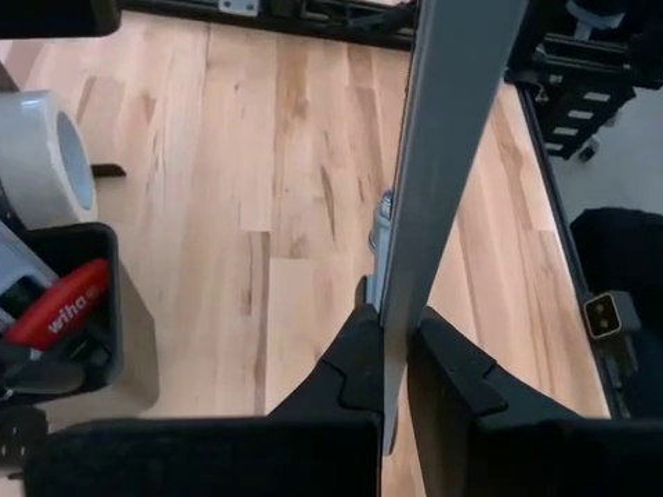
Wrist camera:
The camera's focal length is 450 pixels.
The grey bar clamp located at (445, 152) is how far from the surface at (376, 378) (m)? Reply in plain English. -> Approximately 0.035 m.
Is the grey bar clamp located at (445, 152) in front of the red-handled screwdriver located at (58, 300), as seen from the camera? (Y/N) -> Y
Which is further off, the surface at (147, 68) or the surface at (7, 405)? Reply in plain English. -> The surface at (147, 68) lies farther out.
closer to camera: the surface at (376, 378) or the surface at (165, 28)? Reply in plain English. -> That would be the surface at (376, 378).
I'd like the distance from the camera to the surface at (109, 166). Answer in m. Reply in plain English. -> Looks like 0.489 m.
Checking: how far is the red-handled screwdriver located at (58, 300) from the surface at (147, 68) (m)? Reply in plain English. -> Roughly 0.406 m in a straight line.
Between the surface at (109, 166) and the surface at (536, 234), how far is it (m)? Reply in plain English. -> Straight line: 0.507 m.
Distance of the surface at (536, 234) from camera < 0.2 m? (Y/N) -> N
